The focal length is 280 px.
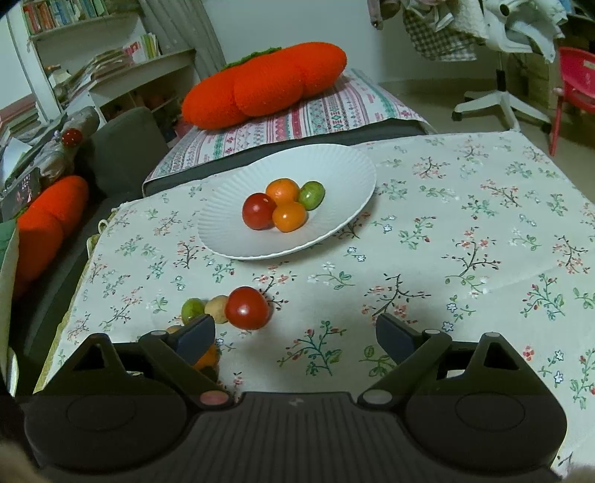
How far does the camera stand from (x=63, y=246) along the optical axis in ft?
1.347

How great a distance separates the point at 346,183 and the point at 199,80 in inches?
70.80

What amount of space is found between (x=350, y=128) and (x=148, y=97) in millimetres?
1632

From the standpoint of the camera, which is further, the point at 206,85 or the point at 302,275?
the point at 206,85

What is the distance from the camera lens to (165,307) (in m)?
0.280

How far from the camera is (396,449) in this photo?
39mm

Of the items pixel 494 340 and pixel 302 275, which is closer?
pixel 494 340

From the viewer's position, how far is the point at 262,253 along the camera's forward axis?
0.842ft

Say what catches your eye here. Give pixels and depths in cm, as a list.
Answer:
- red tomato (247,307): 21.9 cm

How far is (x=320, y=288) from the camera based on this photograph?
24.1 cm

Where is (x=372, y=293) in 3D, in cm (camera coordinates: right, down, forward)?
(6.4, 3.4, 22.3)

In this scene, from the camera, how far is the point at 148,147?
0.585m

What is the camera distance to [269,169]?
0.372 m

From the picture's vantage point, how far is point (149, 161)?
0.589 meters

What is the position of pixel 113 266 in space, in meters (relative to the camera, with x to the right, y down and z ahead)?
(-0.287, 0.022, 0.371)

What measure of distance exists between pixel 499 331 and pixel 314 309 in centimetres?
15.3

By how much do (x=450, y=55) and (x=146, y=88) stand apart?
1699mm

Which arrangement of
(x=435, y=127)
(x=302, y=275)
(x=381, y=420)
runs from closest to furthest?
(x=381, y=420), (x=302, y=275), (x=435, y=127)
